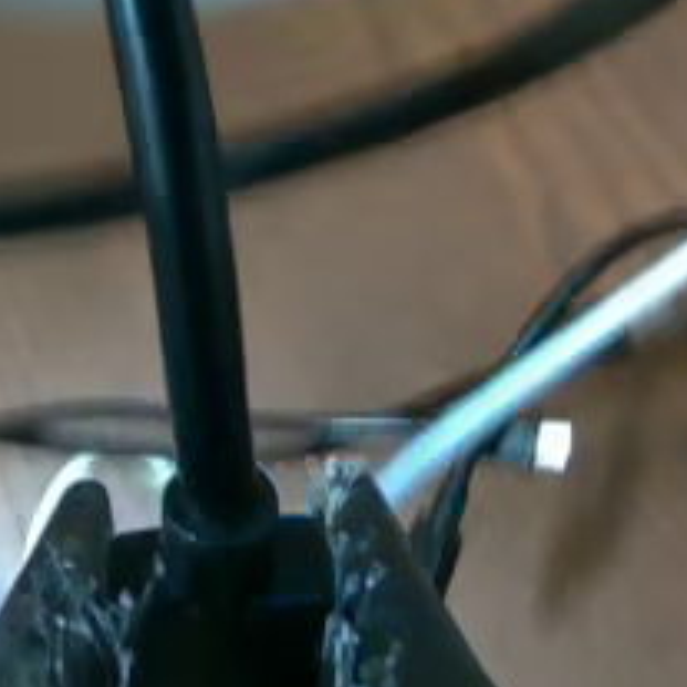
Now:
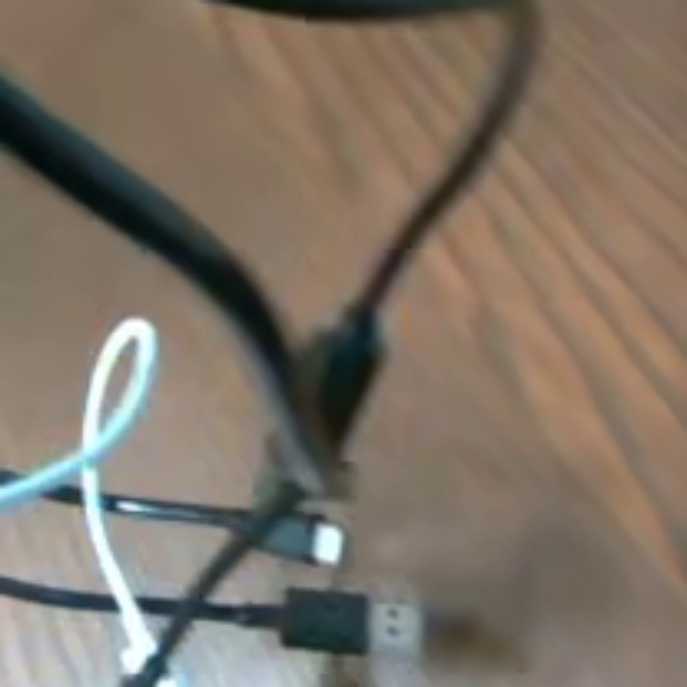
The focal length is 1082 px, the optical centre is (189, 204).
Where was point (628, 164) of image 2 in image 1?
out of view
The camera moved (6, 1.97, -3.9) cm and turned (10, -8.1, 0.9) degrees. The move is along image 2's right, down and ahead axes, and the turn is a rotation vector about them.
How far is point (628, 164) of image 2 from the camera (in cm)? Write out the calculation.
In image 1: out of view, so can't triangulate
Depth by eye ~ 33.6 cm
